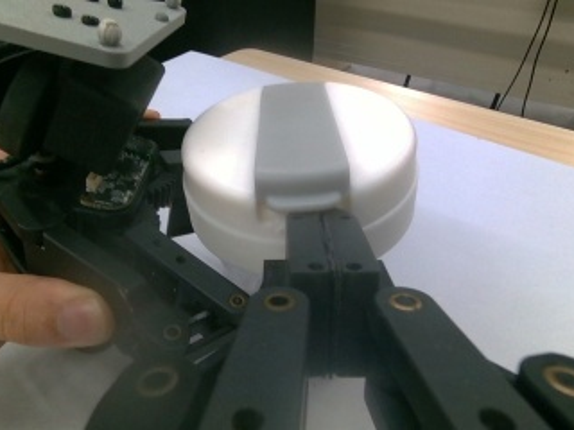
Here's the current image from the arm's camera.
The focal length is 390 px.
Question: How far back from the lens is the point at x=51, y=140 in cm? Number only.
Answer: 11.1

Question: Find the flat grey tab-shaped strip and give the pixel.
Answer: x=300, y=142

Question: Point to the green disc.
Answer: Not in frame

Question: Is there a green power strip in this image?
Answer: No

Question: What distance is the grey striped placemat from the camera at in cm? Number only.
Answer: Grey striped placemat not found

